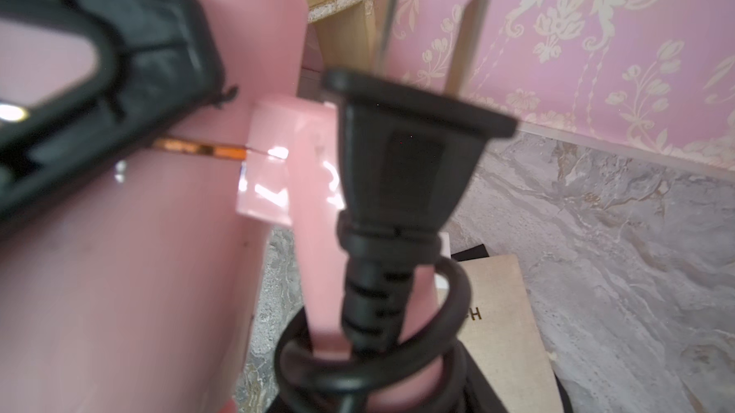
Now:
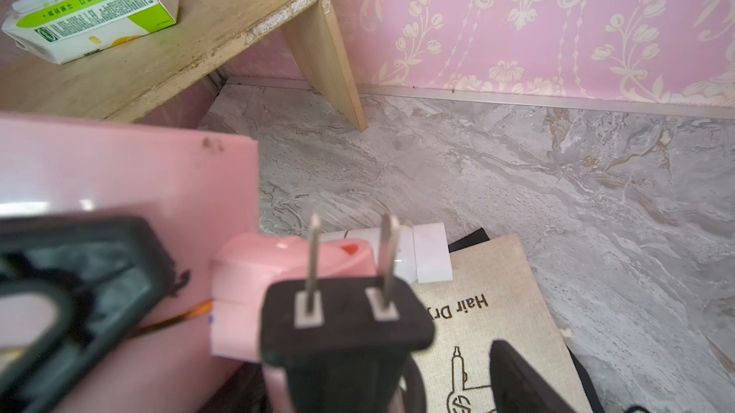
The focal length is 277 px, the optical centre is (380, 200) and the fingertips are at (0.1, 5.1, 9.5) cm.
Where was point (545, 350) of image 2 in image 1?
[531, 369]
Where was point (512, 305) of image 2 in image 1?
[505, 321]
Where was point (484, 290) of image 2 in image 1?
[480, 304]
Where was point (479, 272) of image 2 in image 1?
[476, 285]
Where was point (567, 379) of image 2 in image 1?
[549, 400]
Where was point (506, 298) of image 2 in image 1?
[500, 315]
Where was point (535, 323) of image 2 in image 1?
[524, 342]
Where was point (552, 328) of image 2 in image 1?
[540, 349]
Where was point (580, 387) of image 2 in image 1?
[561, 409]
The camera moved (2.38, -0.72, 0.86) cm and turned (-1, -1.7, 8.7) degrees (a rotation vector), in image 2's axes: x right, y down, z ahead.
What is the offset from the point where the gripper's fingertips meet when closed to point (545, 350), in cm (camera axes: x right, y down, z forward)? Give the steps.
Same point in image 1: (531, 369)
Lens distortion: small
Corrected for the turn = (531, 369) rotated by (1, 1.7, -8.7) degrees = (564, 340)
Parallax in x = 564 - 545 = 19 px
Pixels from centre = 564 - 380 = 184 px
Depth = (focal length · move right - pixels from centre · move ahead) / parallax = (277 · 2.38 - 184 · 0.86) / 19 = (659.26 - 158.24) / 19 = 501.02 / 19 = 26.4 cm
Right of the camera ≈ 15.7 cm
Down from the camera ≈ 13.4 cm
Offset = (right, down, depth) - fingertips = (15.7, 13.4, 26.4) - (0.1, 5.1, 9.5) = (15.6, 8.3, 16.9) cm
Between the fingers? no
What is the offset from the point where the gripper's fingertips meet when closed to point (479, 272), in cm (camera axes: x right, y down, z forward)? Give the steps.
Same point in image 1: (476, 285)
Lens distortion: small
Corrected for the turn = (476, 285) rotated by (1, 1.7, -8.7) degrees = (496, 265)
Parallax in x = 496 - 479 = 17 px
Pixels from centre = 496 - 380 = 116 px
Depth = (focal length · move right - pixels from centre · move ahead) / parallax = (277 · 2.38 - 116 · 0.86) / 17 = (659.26 - 99.76) / 17 = 559.5 / 17 = 32.9 cm
Right of the camera ≈ 11.8 cm
Down from the camera ≈ 7.9 cm
Offset = (right, down, depth) - fingertips = (11.8, 7.9, 32.9) - (0.1, 5.1, 9.5) = (11.7, 2.8, 23.4) cm
Between the fingers? no
